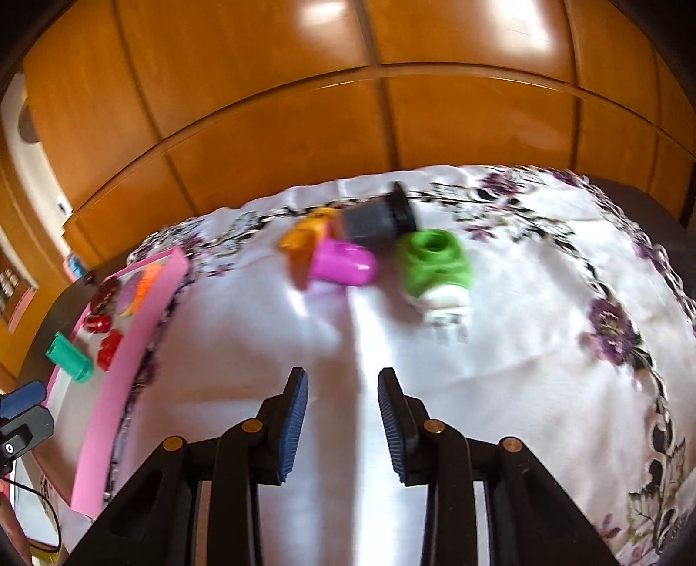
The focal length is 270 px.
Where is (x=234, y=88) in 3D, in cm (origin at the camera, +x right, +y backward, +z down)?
(-16.5, -28.4, -32.9)

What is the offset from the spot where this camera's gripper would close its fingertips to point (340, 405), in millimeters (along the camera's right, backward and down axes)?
(-2, -11, 19)

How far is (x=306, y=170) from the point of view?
1.311 ft

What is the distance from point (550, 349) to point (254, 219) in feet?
1.095

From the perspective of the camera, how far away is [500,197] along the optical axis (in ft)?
0.838

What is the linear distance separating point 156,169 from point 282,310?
435mm

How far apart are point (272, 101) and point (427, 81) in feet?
0.770

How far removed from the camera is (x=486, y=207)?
246 millimetres

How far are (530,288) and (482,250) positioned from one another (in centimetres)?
5.7

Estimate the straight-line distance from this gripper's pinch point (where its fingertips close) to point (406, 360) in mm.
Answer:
46

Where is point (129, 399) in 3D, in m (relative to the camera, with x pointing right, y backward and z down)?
(-0.185, -0.167, 0.083)

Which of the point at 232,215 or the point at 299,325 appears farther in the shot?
the point at 232,215

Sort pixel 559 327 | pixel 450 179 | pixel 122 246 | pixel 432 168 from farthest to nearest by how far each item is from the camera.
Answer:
pixel 122 246
pixel 432 168
pixel 450 179
pixel 559 327

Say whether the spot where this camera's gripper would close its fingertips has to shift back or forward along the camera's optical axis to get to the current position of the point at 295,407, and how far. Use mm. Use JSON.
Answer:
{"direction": "back", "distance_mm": 39}

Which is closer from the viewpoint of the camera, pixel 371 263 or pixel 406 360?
pixel 406 360

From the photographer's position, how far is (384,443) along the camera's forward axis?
12.2 cm

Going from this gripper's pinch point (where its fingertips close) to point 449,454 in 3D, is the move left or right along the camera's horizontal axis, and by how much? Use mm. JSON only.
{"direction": "right", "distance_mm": 30}

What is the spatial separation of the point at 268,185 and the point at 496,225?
1.189 feet

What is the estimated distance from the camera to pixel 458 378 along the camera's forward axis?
141 mm

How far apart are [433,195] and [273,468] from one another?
0.996ft

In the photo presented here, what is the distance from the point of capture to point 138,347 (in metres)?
0.191

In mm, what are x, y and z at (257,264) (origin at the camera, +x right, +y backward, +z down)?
(-80, -244, -37)

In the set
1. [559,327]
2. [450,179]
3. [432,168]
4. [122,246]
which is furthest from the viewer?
[122,246]

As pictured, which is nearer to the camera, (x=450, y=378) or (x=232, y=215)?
(x=450, y=378)

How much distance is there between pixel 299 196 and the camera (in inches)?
13.50

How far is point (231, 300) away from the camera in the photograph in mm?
218

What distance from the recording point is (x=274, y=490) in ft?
0.366
